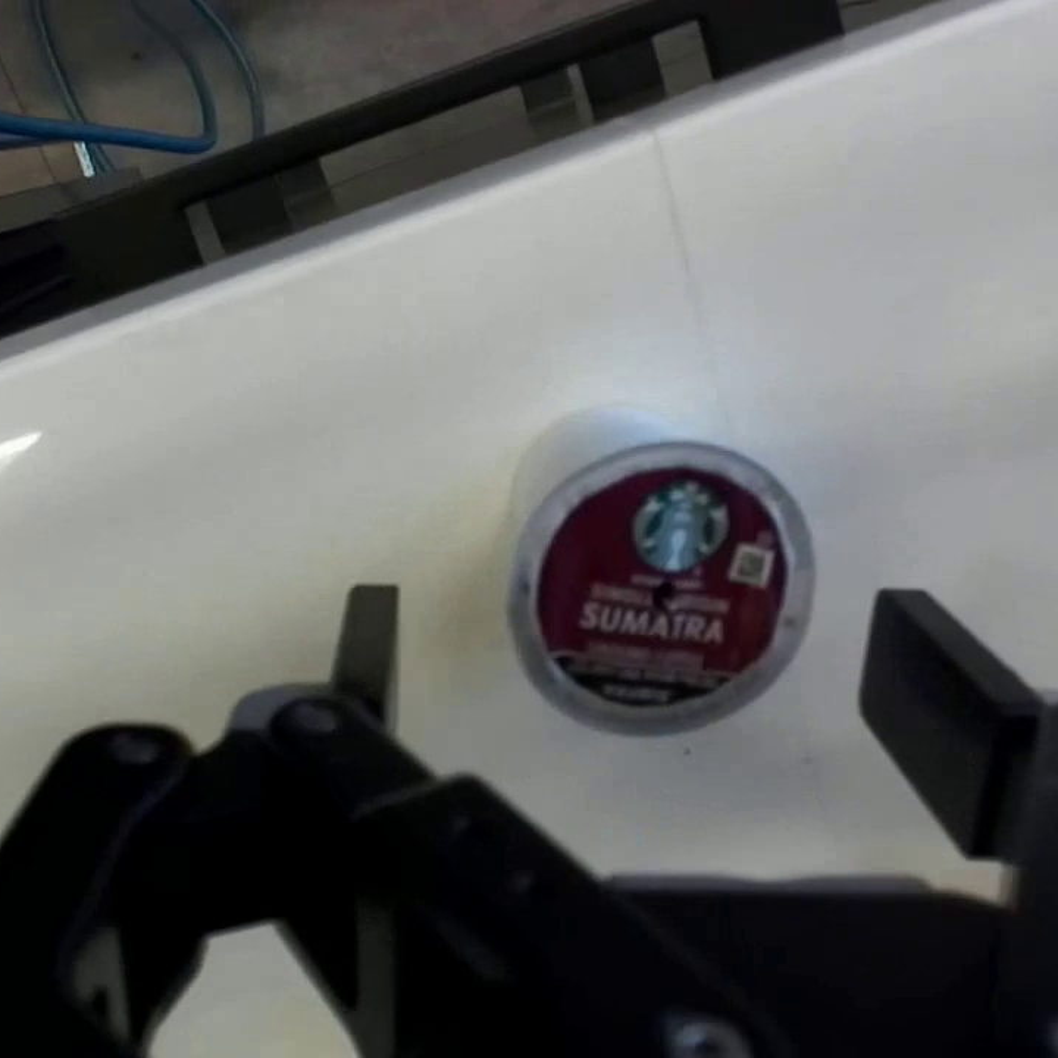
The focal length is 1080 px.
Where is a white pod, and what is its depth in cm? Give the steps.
Pixel: (663, 575)
Edges: (512, 563), (813, 582)
Apparent span = √((813 − 512)² + (582 − 563)²) = 302 px
Actual span ≈ 5.2 cm
Depth = focal length × actual span / apparent span = 1080 × 5.2 / 302 = 18.6 cm
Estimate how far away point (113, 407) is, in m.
0.200
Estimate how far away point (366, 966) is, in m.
0.103
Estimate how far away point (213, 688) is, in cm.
22.3
